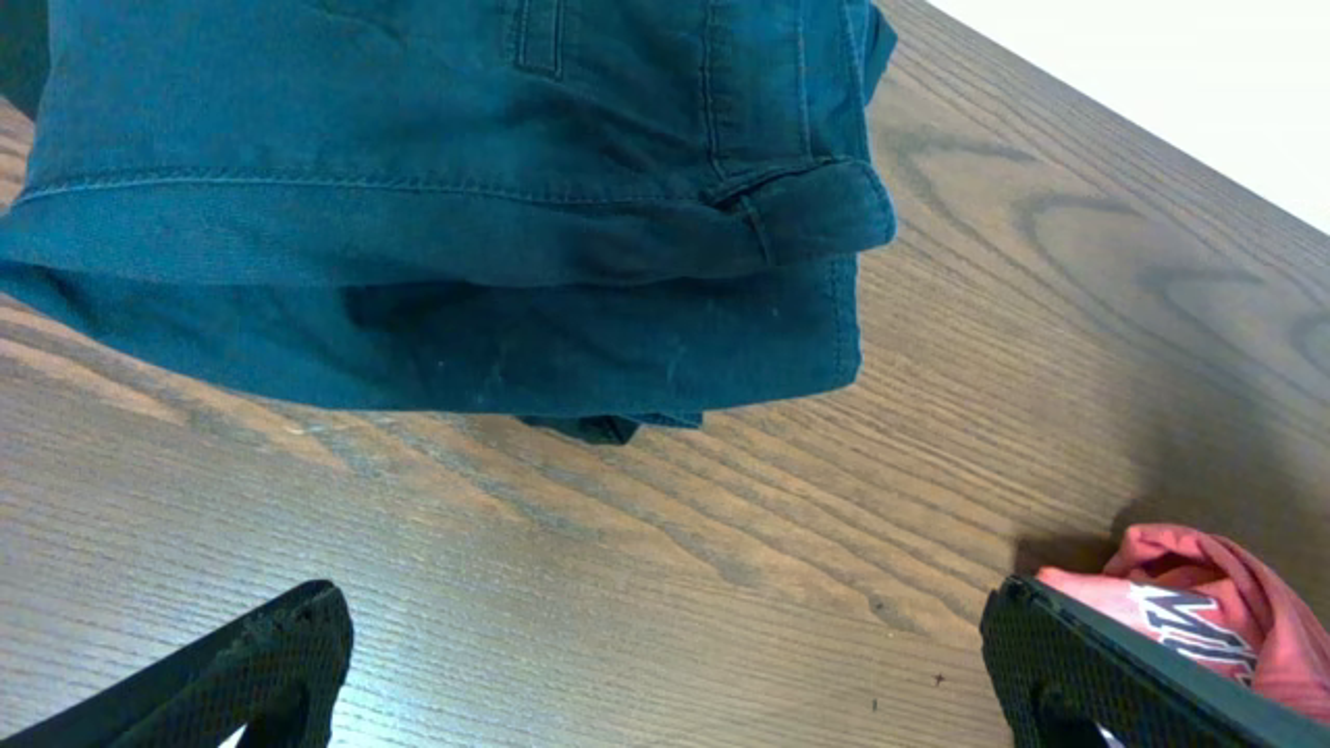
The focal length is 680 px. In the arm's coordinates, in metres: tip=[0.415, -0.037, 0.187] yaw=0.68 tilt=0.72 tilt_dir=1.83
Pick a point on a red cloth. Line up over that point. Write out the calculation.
Red cloth: pixel (1185, 584)
Where the gripper would land: (503, 539)
Error right in the picture: about 0.352 m
Error up in the picture: about -0.024 m
Picture right, in the arm's axes = (cos(yaw), sin(yaw)) = (cos(0.68), sin(0.68)) = (0.778, 0.629)
Picture up, in the arm's axes = (-sin(yaw), cos(yaw)) = (-0.629, 0.778)
Move = error right * picture right + error up * picture up = 0.352 * (0.778, 0.629) + (-0.024) * (-0.629, 0.778) = (0.289, 0.203) m
Goal = tip + move = (0.415, -0.037) + (0.289, 0.203) = (0.704, 0.166) m
Distance to move = sqrt(0.289^2 + 0.203^2) = 0.353 m
Already lined up (within 0.02 m)? 0.353 >= 0.02, so no
